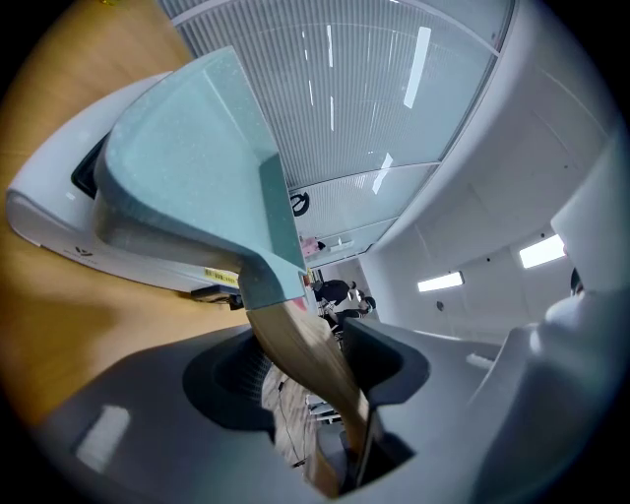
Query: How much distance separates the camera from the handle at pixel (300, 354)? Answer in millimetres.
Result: That's 61 mm.
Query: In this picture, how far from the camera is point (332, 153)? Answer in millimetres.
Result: The depth is 836 mm.
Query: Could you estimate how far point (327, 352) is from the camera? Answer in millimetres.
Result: About 64 mm.
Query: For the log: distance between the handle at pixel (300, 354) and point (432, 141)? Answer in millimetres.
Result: Somewhere around 1516 mm.
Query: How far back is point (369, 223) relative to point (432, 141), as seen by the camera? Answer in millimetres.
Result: That's about 1248 mm.
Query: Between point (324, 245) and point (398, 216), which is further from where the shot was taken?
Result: The farther one is point (398, 216).
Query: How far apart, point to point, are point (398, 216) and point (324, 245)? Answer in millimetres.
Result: Best guess: 1292 mm.
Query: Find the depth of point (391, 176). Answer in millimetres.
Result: Point (391, 176) sits about 1180 mm away.
